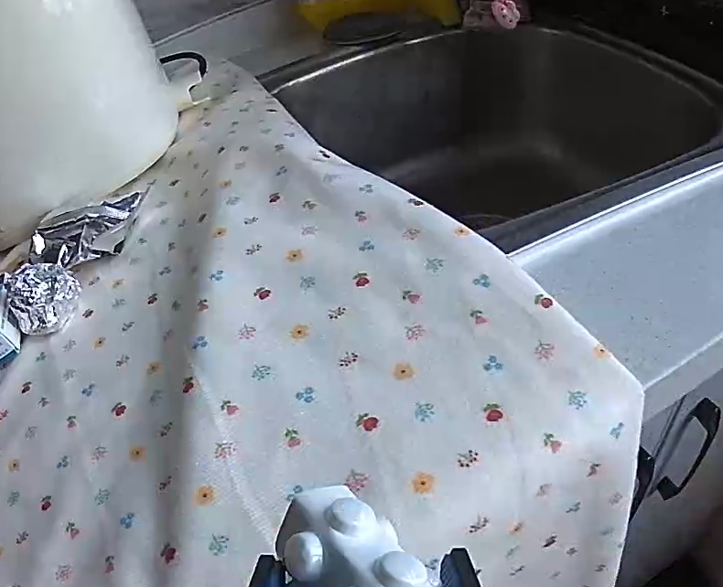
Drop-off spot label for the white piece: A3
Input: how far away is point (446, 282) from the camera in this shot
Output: It's 9.5 in away.
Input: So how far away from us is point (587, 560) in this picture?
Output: Roughly 9.4 in from the viewpoint.
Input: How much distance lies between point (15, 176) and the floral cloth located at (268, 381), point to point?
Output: roughly 10.9 in
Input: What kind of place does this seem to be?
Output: It looks like a kitchen counter beside a sink.
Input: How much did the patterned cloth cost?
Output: I can't tell its price from the photo.
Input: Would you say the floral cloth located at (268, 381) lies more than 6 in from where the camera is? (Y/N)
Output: Y
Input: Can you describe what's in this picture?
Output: A white cloth with small flowers and fruit covers a counter next to a metal sink, with a large cream-coloured object and some crumpled foil on the left and a white, knobbly object at the gripper in front.
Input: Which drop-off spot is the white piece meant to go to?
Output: The white piece should go to spot A3.
